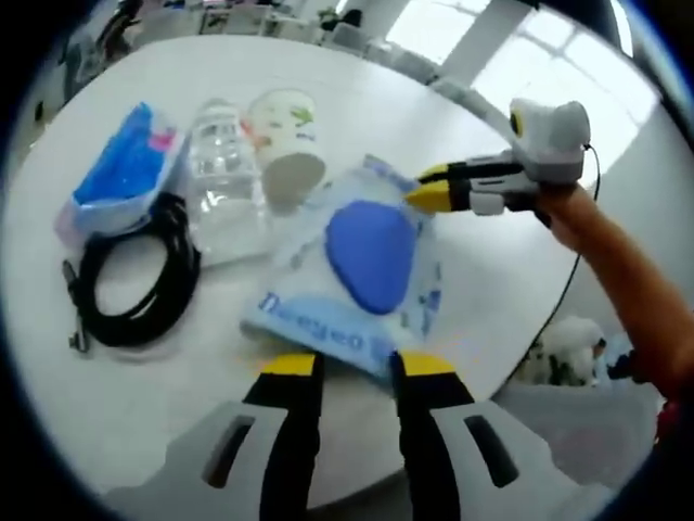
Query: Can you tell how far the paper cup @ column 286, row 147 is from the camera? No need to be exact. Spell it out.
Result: fourteen centimetres
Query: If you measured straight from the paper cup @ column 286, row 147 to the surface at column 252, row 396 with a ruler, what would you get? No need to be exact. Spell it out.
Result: fifteen centimetres
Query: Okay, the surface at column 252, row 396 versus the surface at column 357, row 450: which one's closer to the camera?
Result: the surface at column 252, row 396
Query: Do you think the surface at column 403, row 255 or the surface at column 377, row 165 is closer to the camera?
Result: the surface at column 403, row 255
